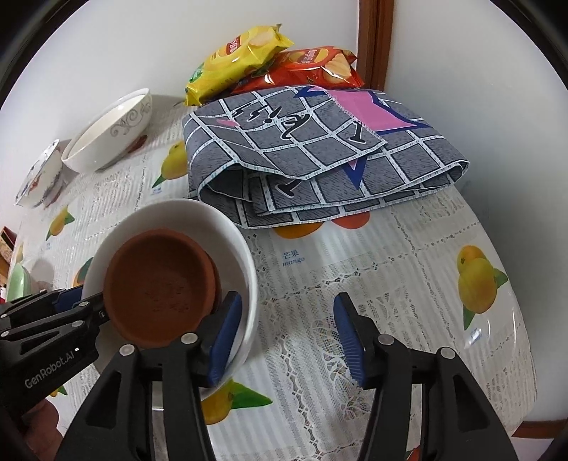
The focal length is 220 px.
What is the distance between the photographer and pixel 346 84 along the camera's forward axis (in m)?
0.232

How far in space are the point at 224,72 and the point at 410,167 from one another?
282 mm

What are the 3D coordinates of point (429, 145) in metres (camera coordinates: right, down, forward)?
(0.136, -0.093, 0.164)

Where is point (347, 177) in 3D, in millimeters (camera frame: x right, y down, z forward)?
(50, -55, 177)

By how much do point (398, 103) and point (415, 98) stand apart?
0.615 ft

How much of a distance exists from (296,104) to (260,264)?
0.173m

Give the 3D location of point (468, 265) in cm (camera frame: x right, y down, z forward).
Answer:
(16.6, 2.2, 15.1)

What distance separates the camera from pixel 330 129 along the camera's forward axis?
0.199 metres

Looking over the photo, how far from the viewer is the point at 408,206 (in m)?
0.182

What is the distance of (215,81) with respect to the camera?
0.249 meters

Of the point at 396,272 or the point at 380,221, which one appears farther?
the point at 380,221

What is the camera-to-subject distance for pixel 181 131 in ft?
0.888

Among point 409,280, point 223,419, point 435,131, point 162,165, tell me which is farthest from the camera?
point 162,165

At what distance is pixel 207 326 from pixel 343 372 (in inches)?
3.78

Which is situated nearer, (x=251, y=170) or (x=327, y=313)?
(x=327, y=313)

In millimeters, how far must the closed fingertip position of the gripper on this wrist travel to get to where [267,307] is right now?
27

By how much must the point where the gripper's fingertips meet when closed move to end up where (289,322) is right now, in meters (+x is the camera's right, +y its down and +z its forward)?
(-0.001, 0.019, 0.014)

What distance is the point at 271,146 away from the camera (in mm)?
181

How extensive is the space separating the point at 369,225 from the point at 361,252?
0.088 ft

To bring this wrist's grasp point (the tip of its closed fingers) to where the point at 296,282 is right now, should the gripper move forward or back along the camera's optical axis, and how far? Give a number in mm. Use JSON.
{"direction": "forward", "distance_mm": 27}

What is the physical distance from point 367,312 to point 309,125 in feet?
0.605

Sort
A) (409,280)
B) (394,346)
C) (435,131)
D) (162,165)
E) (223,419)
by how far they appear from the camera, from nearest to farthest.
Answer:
(394,346) → (223,419) → (409,280) → (435,131) → (162,165)

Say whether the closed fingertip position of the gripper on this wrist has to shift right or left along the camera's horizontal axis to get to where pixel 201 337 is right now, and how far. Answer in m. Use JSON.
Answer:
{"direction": "left", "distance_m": 0.036}

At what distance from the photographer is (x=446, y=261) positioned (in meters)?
0.155

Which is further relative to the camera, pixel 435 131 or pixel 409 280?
pixel 435 131

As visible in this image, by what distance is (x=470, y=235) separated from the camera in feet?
0.538

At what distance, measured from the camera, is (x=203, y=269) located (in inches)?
4.69
